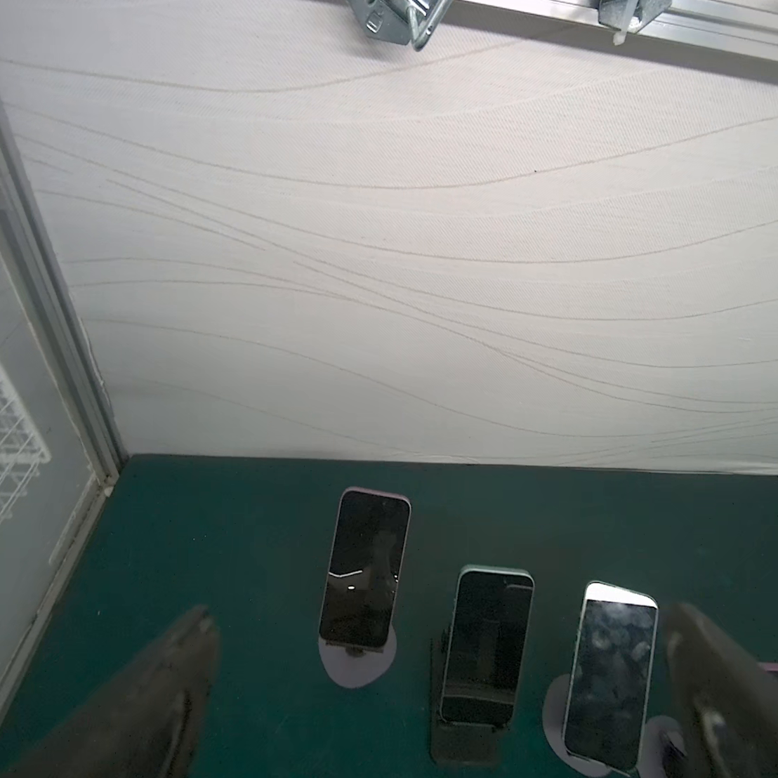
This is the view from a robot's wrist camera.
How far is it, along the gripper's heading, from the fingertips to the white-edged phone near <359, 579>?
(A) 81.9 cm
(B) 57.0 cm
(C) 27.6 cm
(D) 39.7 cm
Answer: (C)
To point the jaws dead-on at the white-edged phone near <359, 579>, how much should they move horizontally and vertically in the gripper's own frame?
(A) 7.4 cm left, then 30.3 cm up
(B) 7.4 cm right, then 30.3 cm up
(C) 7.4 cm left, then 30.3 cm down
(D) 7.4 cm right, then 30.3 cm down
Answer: (C)
